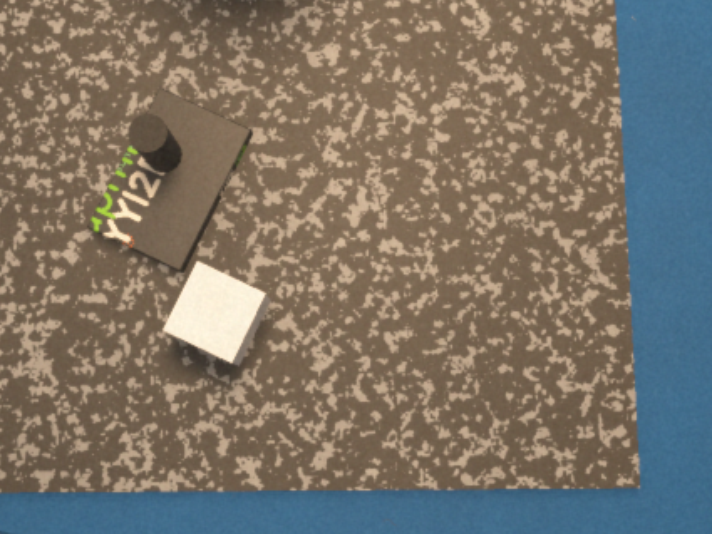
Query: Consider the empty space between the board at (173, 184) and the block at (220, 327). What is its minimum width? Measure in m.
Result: 0.008
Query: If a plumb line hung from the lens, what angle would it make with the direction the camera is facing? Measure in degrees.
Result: 7
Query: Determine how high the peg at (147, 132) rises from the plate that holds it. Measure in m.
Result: 0.039
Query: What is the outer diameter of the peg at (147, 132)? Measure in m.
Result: 0.015
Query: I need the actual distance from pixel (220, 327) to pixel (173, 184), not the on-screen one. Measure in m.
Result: 0.065
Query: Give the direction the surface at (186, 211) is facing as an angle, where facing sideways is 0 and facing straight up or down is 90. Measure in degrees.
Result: 90
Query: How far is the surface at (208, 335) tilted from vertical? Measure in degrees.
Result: 90
